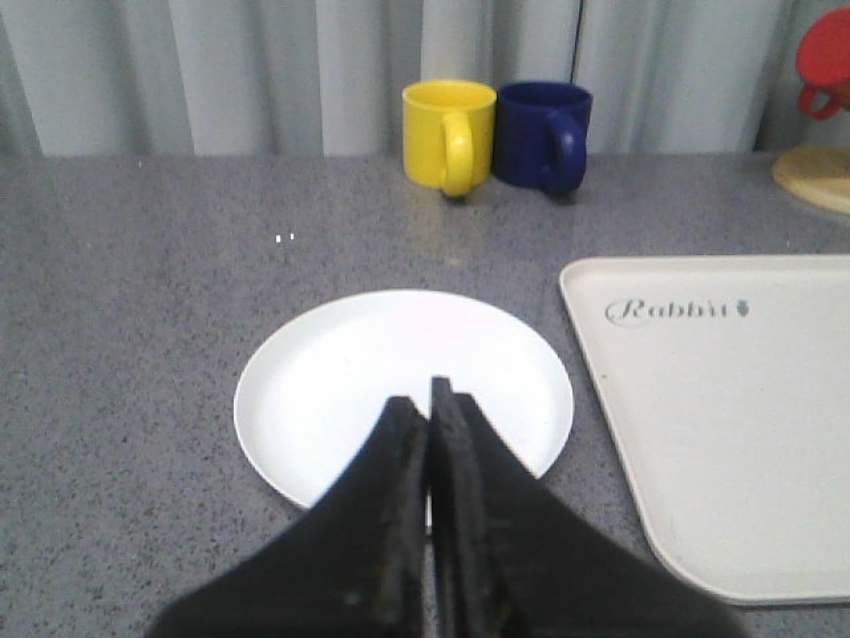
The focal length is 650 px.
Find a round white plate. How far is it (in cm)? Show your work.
Location: (316, 384)
Edge pixels: (234, 412), (565, 370)
Apparent span = √((565 − 234)² + (412 − 370)²) = 334 px
True span ≈ 18.7 cm
Depth = focal length × true span ÷ apparent span = 650 × 18.7 ÷ 334 = 36.4 cm
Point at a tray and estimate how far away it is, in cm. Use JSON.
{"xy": [719, 355], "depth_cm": 41.3}
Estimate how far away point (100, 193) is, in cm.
61.8
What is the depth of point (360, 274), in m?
0.499
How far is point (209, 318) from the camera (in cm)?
45.2
